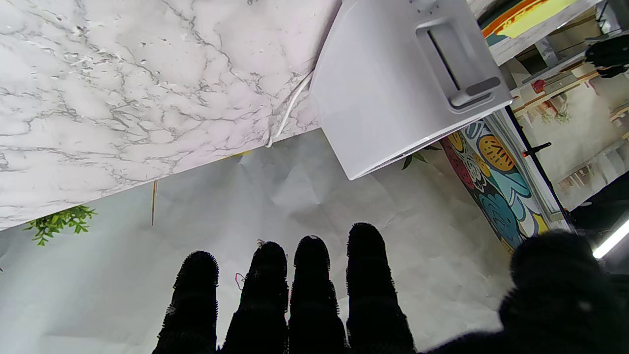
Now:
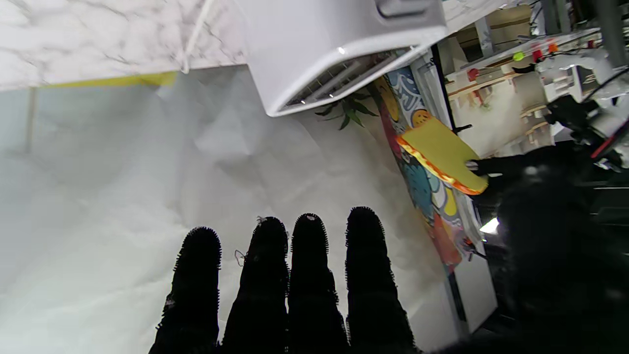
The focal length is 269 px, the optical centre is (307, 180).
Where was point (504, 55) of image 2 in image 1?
[573, 60]
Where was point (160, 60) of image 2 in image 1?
[251, 142]
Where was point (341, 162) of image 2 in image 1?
[410, 201]
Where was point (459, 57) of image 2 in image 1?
[519, 71]
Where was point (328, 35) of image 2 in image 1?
[409, 129]
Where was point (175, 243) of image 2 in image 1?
hidden
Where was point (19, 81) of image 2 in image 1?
[157, 176]
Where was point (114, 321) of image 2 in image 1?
out of view
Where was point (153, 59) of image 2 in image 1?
[246, 143]
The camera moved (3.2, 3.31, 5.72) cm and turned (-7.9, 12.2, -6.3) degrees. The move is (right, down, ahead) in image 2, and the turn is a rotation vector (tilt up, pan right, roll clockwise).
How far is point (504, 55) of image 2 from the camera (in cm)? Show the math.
In image 1: (573, 60)
Lens distortion: small
Without the rotation = (573, 60) rotated by (7.9, -12.2, 6.3) degrees = (501, 62)
Parallax in y = 62 − 55 = 7 px, too small to triangulate
Depth ≈ 225.6 cm
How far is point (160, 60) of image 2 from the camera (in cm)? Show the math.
In image 1: (251, 142)
Lens distortion: small
Without the rotation = (251, 142) rotated by (7.9, -12.2, 6.3) degrees = (192, 89)
Parallax in x = 192 − 160 = 32 px
Pixels from centre = 192 − 307 = -115 px
Depth = (focal length × move right − pixels from centre × move ahead) ÷ parallax = (269 × 3.2 − (-115) × 5.72) ÷ 32 = (860.8 − (-657.8)) ÷ 32 = 1518.6 ÷ 32 = 47.5 cm
